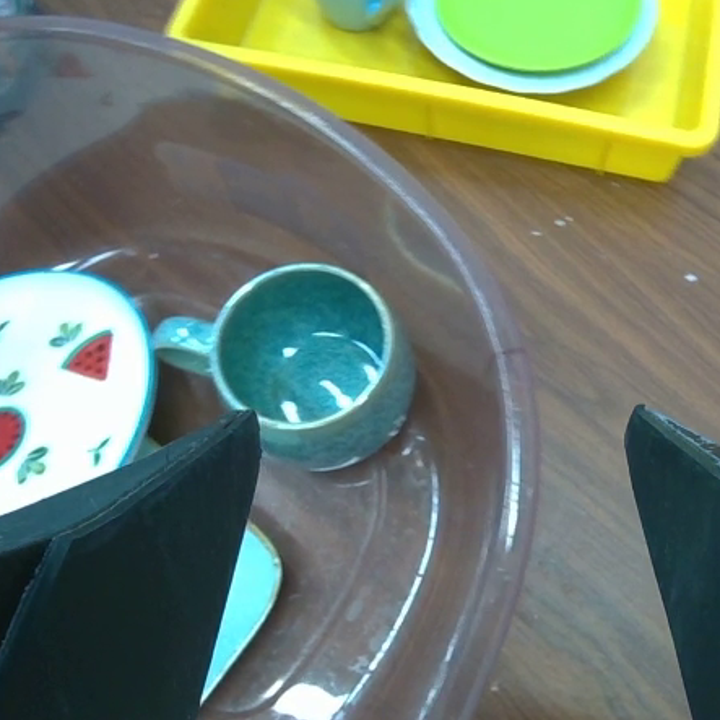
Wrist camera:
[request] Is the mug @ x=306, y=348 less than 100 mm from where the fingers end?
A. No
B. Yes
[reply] A
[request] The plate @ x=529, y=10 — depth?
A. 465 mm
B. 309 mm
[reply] A
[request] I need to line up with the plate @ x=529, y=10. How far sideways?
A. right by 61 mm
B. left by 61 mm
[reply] A
